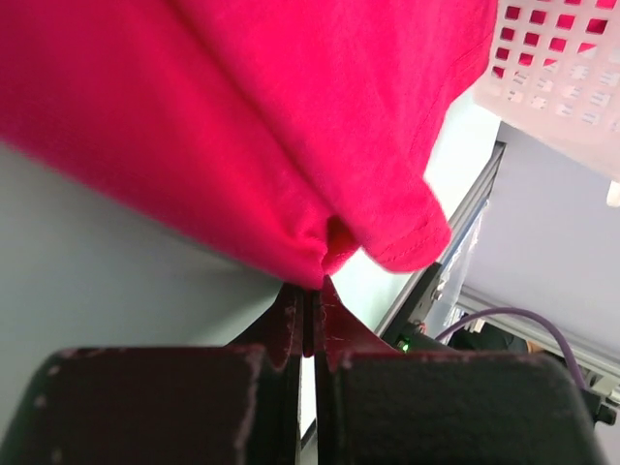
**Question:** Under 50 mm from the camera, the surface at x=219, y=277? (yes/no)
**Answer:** no

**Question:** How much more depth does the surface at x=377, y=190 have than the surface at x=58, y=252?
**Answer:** My estimate is 51 mm.

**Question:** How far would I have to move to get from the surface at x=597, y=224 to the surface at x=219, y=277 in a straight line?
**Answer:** Roughly 538 mm.

